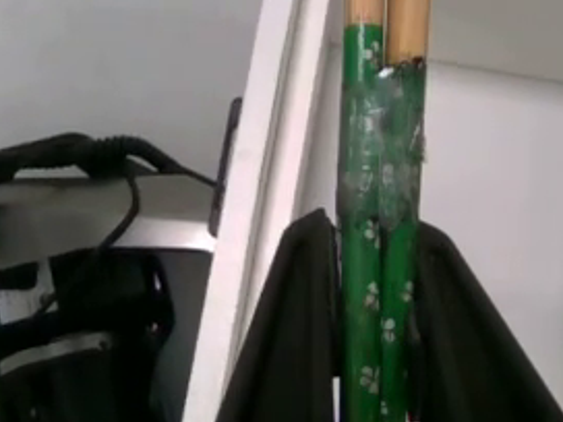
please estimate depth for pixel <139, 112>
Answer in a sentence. Measured from the camera, pixel <139, 112> is 951 mm away.
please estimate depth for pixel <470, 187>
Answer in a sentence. Measured from the camera, pixel <470, 187> is 535 mm away.
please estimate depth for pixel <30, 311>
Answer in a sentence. Measured from the camera, pixel <30, 311> is 689 mm away.
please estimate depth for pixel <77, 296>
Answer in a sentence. Measured from the camera, pixel <77, 296> is 692 mm away.
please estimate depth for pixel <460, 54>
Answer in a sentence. Measured from the camera, pixel <460, 54> is 543 mm away.
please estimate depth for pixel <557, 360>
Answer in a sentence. Measured from the camera, pixel <557, 360> is 492 mm away.
